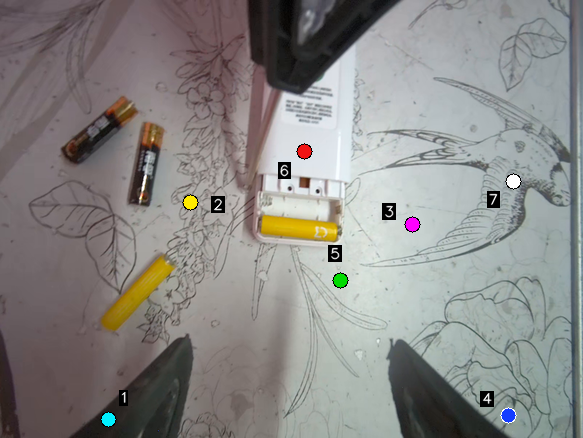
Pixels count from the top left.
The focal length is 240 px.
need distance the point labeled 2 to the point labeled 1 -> About 4.0 inches
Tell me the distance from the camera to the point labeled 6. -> About 5.4 inches
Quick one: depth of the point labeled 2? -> About 5.7 inches
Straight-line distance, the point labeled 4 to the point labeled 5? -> About 5.6 inches
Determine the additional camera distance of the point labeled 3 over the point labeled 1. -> About 4.0 inches
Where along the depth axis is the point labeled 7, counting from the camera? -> About 6.9 inches
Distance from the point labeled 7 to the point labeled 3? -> About 3.3 inches
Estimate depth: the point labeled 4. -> About 6.5 inches
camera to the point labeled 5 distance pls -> About 6.1 inches
